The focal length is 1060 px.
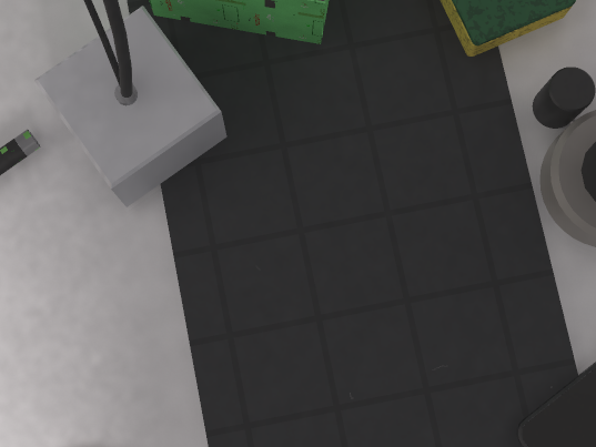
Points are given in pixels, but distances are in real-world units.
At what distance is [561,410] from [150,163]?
0.29 m

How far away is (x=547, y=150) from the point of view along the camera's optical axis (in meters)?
0.68

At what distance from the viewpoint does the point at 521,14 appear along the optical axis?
67.1 centimetres

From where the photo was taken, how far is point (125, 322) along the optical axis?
66.9 cm

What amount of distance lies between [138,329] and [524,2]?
1.046ft

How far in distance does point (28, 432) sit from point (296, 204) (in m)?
0.22

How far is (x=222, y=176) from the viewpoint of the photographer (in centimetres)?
68.2

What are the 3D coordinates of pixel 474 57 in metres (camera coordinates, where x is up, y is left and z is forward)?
(0.109, -0.115, 0.697)

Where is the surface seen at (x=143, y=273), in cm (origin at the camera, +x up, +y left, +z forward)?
(-3.2, 9.8, 67.4)

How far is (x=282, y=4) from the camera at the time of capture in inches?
25.06

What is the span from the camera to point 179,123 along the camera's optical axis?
2.028ft

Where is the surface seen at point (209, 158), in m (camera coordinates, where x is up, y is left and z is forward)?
(0.042, 0.057, 0.684)

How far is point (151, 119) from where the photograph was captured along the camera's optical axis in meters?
0.62

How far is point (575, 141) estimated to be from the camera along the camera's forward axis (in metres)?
0.66

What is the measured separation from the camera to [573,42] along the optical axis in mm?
701

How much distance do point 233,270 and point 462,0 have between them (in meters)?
0.22
